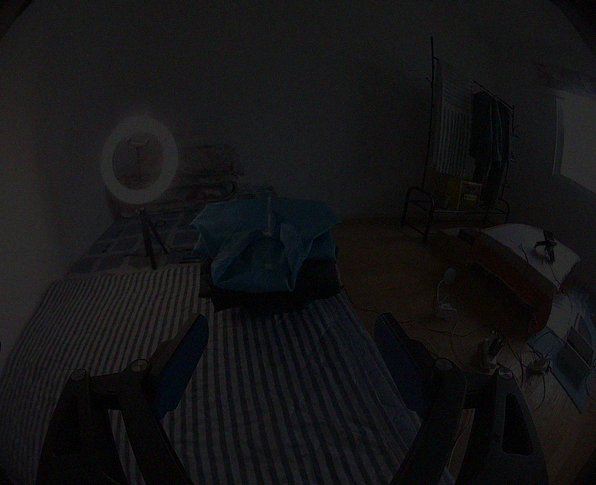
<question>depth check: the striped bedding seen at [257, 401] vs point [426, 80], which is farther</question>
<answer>Farther: point [426, 80]</answer>
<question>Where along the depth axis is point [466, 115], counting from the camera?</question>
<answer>Somewhere near 155.0 cm.</answer>
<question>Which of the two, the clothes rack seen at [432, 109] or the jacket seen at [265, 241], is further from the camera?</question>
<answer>That would be the clothes rack.</answer>
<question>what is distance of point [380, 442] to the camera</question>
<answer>Looks like 27.3 cm.</answer>
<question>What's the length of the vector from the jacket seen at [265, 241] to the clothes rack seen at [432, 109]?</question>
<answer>Just about 186.6 cm.</answer>
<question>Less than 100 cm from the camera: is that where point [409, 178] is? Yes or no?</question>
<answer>No.</answer>
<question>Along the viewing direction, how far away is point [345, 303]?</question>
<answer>62.4 cm from the camera.</answer>
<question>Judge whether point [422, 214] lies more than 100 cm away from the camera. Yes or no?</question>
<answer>Yes.</answer>
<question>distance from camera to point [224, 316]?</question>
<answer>Looks like 54.2 cm.</answer>
